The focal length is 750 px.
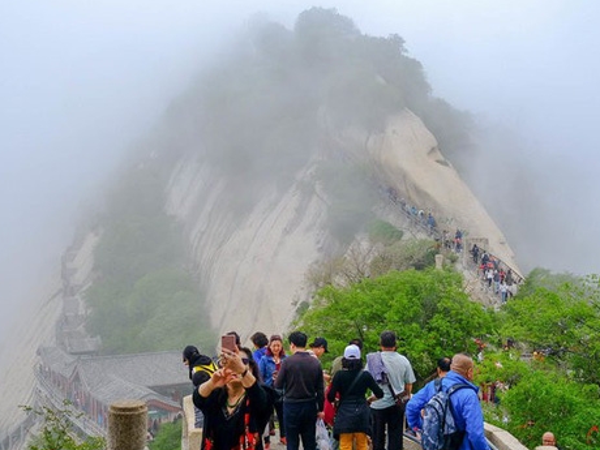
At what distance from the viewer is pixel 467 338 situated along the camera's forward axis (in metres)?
20.8

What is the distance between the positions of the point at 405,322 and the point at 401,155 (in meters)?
29.2

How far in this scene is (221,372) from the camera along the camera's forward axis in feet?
15.3

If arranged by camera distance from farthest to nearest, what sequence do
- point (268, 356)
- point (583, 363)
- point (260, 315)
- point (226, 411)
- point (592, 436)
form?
point (260, 315), point (583, 363), point (592, 436), point (268, 356), point (226, 411)

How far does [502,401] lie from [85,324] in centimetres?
5082

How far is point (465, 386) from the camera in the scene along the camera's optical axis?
563 centimetres

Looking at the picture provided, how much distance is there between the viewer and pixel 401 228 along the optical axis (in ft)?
151

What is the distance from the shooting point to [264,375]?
30.5 ft

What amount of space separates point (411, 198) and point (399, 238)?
6.00m

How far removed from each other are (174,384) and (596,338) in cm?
3356

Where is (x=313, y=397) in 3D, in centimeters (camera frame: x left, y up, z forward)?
(-14, -181, 780)

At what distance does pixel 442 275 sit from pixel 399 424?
14489 millimetres

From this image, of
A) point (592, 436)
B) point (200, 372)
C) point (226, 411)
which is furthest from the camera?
point (592, 436)

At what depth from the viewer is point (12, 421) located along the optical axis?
5503 cm

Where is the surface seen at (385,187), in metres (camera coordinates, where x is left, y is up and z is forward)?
(-5.81, 2.56, 50.63)

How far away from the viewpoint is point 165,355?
163 ft

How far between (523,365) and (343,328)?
634 centimetres

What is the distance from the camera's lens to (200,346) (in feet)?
166

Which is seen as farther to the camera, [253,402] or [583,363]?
[583,363]

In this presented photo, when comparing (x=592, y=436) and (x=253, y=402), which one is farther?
(x=592, y=436)

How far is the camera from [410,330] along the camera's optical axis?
67.8ft

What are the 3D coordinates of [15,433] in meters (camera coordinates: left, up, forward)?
(19.49, -14.28, 51.19)

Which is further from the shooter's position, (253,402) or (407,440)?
(407,440)
